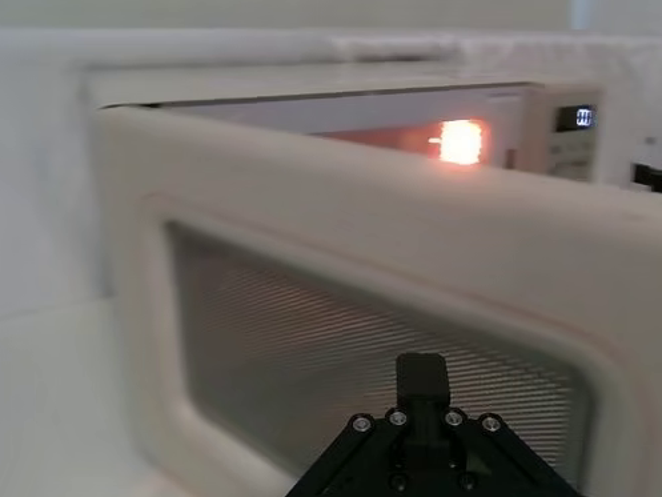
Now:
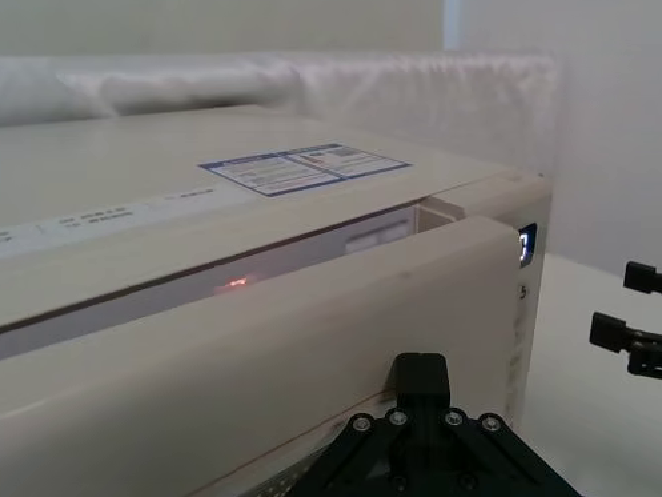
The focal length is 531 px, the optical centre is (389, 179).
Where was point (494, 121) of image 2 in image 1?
[608, 88]
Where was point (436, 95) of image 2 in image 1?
[557, 63]
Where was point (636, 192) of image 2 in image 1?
out of view
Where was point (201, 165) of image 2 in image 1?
[415, 74]
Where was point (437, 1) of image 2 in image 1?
out of view
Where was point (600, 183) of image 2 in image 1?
out of view
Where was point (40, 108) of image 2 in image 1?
[319, 56]
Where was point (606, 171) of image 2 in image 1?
out of view
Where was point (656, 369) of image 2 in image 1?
out of view
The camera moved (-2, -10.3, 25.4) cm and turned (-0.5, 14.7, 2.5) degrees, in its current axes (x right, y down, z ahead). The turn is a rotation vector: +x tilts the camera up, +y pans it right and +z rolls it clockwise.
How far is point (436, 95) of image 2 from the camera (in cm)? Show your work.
Same point in image 1: (557, 63)
Lens distortion: small
With the camera's turn undone = (557, 63) rotated by (0.5, -14.7, -2.5) degrees = (411, 59)
Parallax in y = 59 - 95 = -36 px
Pixels from centre = 59 - 179 = -120 px
Depth = (focal length * move down - pixels from centre * move ahead) / parallax = (531 * (-10.3) - (-120) * 25.4) / (-36) = (-5469.3 - (-3048)) / (-36) = -2421.3 / (-36) = 67.3 cm
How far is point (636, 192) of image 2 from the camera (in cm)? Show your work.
Same point in image 1: out of view, so can't triangulate
Depth: about 85.3 cm
